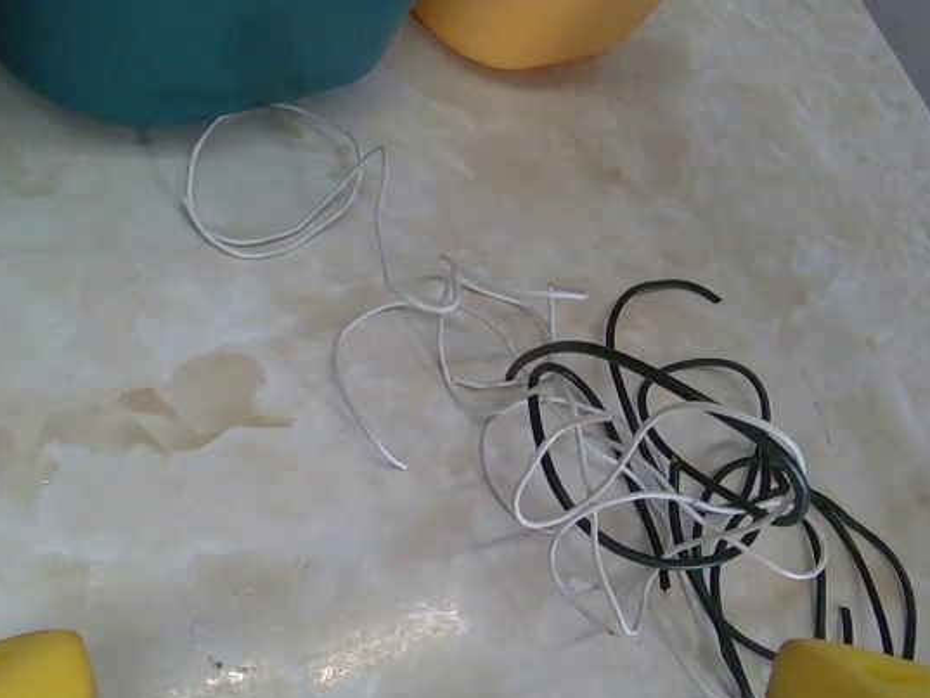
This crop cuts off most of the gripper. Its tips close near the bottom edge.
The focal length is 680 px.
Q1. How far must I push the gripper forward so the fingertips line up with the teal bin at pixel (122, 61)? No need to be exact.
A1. Estimated 130 mm.

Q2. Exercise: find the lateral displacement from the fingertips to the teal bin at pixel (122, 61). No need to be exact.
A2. 81 mm left.

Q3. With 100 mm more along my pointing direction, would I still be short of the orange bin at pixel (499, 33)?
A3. Yes

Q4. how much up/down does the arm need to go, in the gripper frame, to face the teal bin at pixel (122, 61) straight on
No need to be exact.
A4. The teal bin at pixel (122, 61) is 79 mm up.

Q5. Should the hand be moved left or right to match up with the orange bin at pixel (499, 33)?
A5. The orange bin at pixel (499, 33)? right.

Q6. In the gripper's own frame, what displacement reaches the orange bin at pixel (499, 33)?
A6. In the gripper frame, the offset from the fingertips to the orange bin at pixel (499, 33) is 28 mm right, 93 mm up and 246 mm forward.

